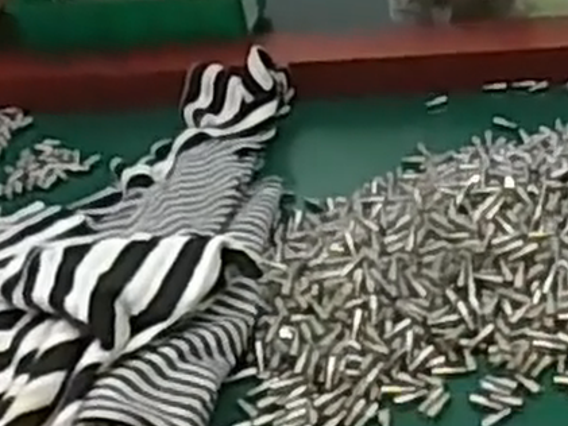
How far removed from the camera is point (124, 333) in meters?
0.42

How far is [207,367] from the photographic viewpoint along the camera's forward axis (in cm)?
42.6

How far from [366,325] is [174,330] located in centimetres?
7.6

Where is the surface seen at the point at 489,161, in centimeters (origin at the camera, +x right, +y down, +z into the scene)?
(10.1, -2.6, 51.3)

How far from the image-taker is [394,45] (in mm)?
653

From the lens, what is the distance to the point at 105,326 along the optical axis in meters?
0.42

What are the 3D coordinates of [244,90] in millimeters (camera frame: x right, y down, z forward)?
(-20, -69, 608)

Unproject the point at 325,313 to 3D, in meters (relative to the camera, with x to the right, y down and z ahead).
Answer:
(0.018, 0.042, 0.447)

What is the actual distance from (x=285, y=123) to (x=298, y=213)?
0.364 ft

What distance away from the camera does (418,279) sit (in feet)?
1.49

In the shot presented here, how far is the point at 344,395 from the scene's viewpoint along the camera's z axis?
1.387ft

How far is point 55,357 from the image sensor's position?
1.385 ft

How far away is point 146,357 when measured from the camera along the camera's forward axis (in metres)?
0.42

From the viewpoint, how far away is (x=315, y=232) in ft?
1.68

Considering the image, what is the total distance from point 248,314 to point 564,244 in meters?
0.14
